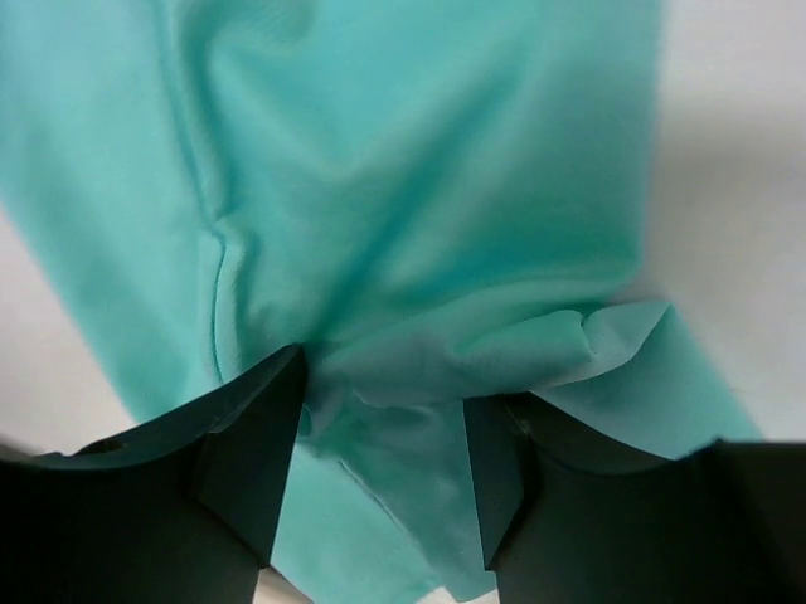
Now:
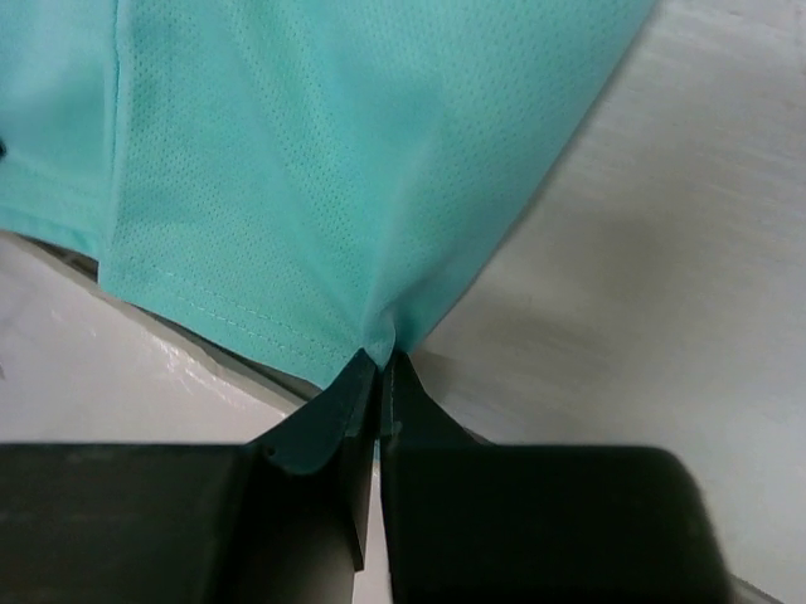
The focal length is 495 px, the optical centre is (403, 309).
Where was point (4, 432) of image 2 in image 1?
out of view
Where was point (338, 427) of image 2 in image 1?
on the gripper
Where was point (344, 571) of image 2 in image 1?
on the gripper
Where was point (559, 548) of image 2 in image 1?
on the gripper
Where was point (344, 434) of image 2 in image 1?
on the gripper
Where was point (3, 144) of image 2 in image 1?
out of view
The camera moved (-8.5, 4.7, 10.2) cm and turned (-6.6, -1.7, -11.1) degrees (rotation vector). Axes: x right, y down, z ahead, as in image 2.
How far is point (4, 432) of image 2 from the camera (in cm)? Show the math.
In image 1: out of view, so can't triangulate
Depth ~ 36.0 cm
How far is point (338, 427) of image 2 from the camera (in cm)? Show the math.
In image 1: it moves with the camera, so can't triangulate
Depth ~ 8.7 cm
